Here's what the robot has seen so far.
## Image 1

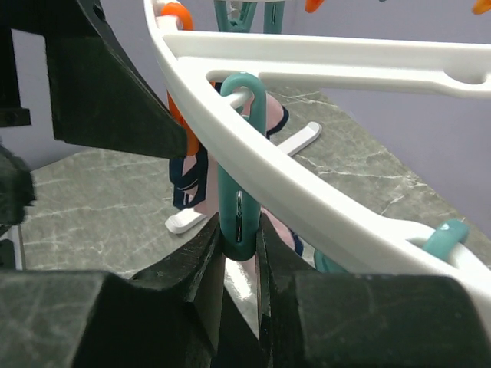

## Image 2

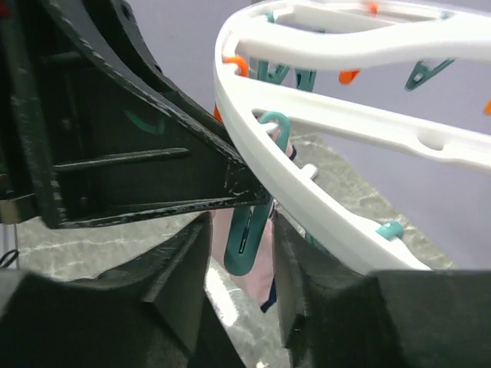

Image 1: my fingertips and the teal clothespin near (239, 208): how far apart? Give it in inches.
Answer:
Looks like 1.6 in.
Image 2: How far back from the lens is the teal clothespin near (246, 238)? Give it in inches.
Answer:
About 5.5 in from the camera.
